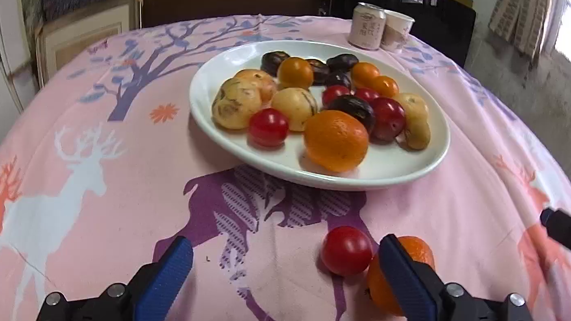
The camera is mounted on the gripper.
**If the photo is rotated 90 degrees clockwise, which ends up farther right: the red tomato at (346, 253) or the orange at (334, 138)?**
the orange

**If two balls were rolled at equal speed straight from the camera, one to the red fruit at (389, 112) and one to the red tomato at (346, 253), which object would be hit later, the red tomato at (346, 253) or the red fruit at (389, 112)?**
the red fruit

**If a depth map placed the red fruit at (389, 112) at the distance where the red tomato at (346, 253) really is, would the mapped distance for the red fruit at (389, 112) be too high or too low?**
too low

